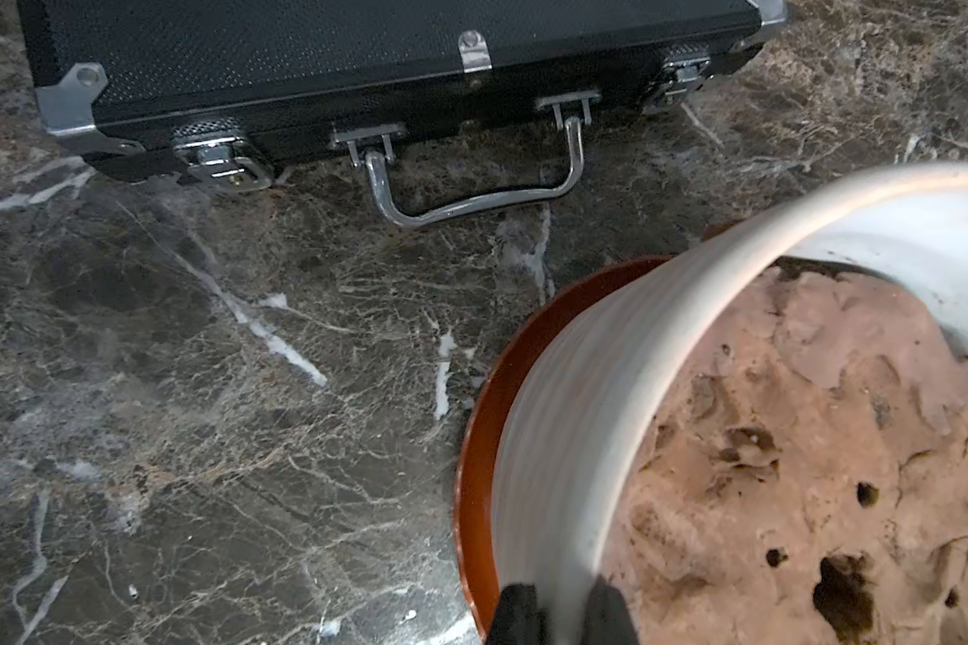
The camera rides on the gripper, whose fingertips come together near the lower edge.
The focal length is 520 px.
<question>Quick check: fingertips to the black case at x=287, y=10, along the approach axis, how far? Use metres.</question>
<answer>0.161m ahead.</answer>
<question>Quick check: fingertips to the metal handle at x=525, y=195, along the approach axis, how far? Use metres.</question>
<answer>0.196m ahead.</answer>
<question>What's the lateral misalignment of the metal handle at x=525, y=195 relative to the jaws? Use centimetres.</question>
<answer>Roughly 1.8cm to the left.</answer>
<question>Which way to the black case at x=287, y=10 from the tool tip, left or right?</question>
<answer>Left for the black case at x=287, y=10.</answer>
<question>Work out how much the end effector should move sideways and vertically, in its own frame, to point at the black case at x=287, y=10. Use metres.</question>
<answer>The gripper should go 0.103m to the left and 0.094m up.</answer>
